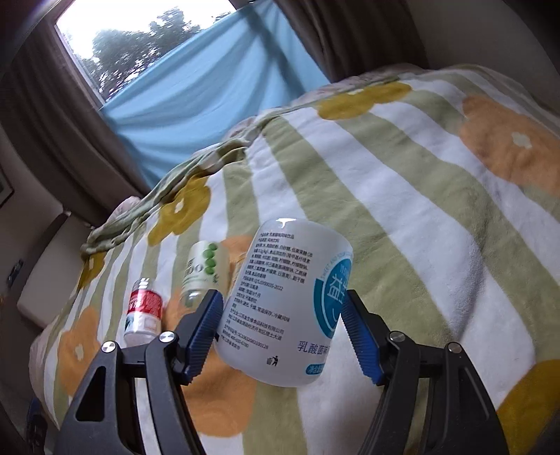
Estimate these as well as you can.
Prompt: With sorted(objs, key=lambda o: -o.x), would the cloth at (436, 171) appear before or after a detection at the image's centre column?
[1] before [2] after
Response: [1] before

Prompt: If only the left half of the picture were kept, would the part of the cloth at (436, 171) be cropped out?
[1] no [2] yes
Response: [2] yes

Prompt: Should a gripper that must stay clear of the red label at (144, 300) avoid moving right from the white cup at (279, 321), as seen by the camera?
[1] yes [2] no
Response: [2] no

Prompt: If you're looking at the white cup at (279, 321) in the image and want to look at the red label at (144, 300) next, which way do you shift your gaze, left or right?
[1] right [2] left
Response: [2] left

Prompt: When painting this scene from back to front, would the red label at (144, 300) be painted after the white cup at (279, 321)?
[1] yes [2] no
Response: [2] no

